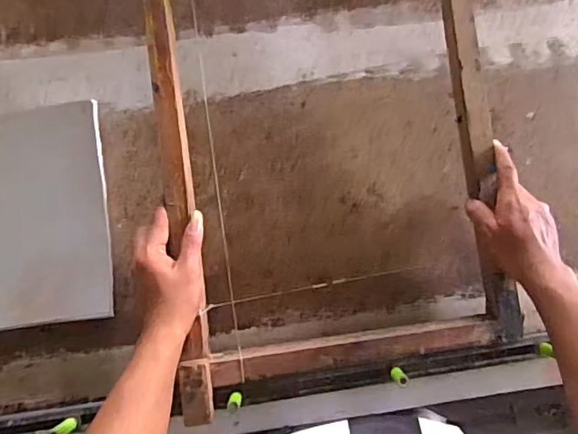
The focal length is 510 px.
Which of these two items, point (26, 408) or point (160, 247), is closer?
point (160, 247)

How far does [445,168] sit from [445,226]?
7.9cm

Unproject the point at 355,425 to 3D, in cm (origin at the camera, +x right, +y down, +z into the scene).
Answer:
(6.8, 20.1, 51.6)

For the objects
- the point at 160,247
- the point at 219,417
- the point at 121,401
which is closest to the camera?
the point at 121,401

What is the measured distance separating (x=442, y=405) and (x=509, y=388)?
0.300 feet

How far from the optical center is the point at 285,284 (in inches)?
26.04

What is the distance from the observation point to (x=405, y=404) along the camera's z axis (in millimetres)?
685

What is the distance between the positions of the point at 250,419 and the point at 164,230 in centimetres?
25.8

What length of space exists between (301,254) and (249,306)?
0.297 feet

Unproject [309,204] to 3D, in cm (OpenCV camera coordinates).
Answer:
(3.0, -1.9, 66.6)

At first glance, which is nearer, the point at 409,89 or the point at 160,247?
the point at 160,247

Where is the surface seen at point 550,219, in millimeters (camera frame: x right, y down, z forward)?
(302, 2, 565)

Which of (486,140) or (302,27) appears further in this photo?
(302,27)

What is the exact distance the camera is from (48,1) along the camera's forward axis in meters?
0.69

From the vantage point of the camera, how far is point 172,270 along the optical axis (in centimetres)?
55.9

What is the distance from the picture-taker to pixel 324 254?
66.0cm

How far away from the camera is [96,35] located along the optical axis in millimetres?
685

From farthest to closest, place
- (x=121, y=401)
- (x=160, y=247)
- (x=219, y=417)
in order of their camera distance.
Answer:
(x=219, y=417) → (x=160, y=247) → (x=121, y=401)

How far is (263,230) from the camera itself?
665mm

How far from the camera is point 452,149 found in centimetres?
66.4

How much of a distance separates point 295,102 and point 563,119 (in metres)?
0.37

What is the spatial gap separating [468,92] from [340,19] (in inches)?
8.36

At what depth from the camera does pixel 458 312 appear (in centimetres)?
64.9
